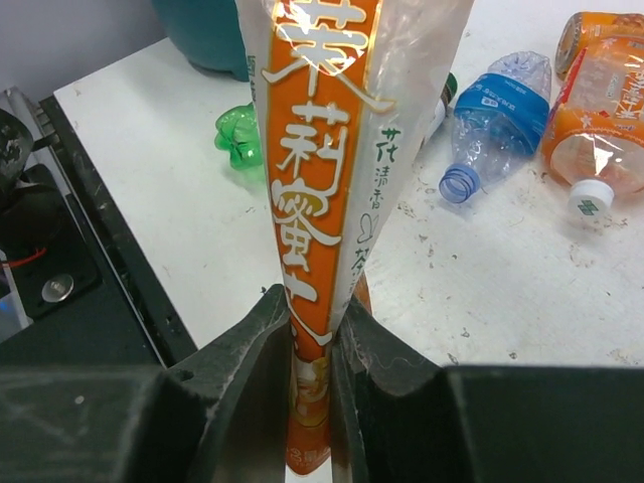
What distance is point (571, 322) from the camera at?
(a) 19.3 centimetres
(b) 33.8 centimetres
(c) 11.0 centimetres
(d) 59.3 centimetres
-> b
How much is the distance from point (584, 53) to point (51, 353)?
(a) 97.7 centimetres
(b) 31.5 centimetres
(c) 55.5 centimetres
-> c
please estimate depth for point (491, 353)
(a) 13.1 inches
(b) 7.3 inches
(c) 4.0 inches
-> a
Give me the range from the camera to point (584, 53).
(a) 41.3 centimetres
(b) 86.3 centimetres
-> a
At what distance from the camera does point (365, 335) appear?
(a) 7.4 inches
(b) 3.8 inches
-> b
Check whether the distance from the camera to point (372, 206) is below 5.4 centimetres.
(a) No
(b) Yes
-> a
